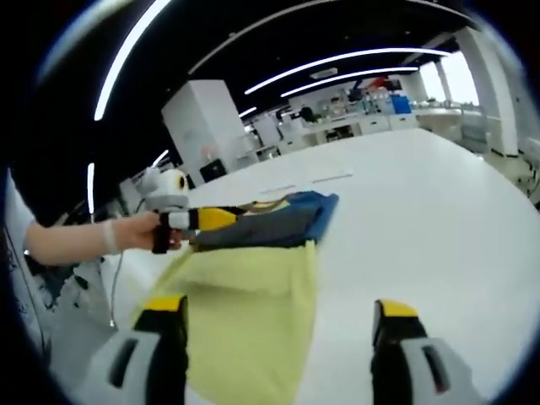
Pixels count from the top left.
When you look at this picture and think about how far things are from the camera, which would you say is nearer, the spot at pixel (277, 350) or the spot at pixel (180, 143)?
Closer: the spot at pixel (277, 350)
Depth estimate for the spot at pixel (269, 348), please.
It's about 14.0 cm away.
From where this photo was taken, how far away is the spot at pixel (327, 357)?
11.4 cm.
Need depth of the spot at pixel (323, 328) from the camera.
Roughly 14.1 cm.
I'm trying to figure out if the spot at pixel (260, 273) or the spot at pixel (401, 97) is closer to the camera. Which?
The spot at pixel (260, 273) is closer.
